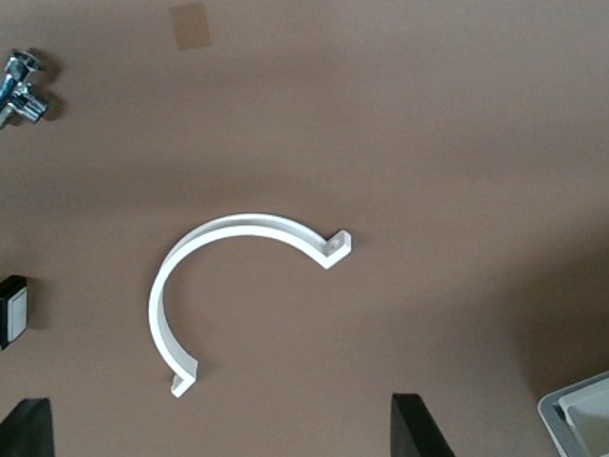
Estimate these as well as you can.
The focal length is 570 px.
1. depth from camera for point column 597, row 316
49.4 cm
2. What distance separates point column 540, row 164 from the camera?
43.5 cm
3. The metal fitting at column 14, row 89 vs the white curved clip at column 193, row 246, which is nearer the lens?
the metal fitting
4. Quick one: depth of point column 95, row 84?
38.9 cm
5. Tell me the distance between the camera and point column 24, row 305.
45.0 cm
6. In the actual world, the white curved clip at column 193, row 246 is how far from the metal fitting at column 14, row 89?
17.0 cm
7. Say how far point column 193, row 67 is from point column 95, row 84.
7.2 cm
8. Tell me the distance between point column 540, row 164 and point column 24, row 305.
41.6 cm
